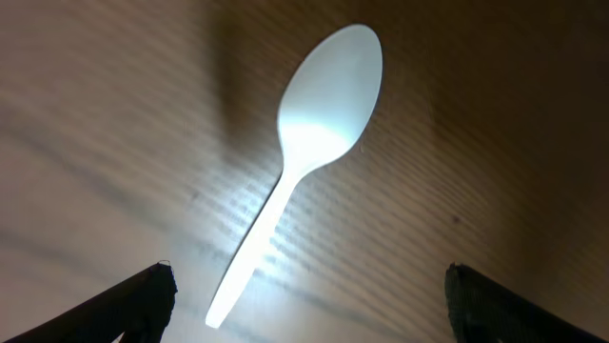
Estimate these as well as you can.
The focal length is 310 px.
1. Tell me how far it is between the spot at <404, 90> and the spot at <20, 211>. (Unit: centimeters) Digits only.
19.5
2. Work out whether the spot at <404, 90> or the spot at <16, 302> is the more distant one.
spot at <16, 302>
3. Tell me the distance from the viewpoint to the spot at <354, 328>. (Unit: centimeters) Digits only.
17.8
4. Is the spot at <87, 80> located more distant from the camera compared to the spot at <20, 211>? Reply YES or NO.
NO
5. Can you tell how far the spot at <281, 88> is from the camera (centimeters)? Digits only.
13.3
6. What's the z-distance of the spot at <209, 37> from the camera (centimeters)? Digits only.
12.6
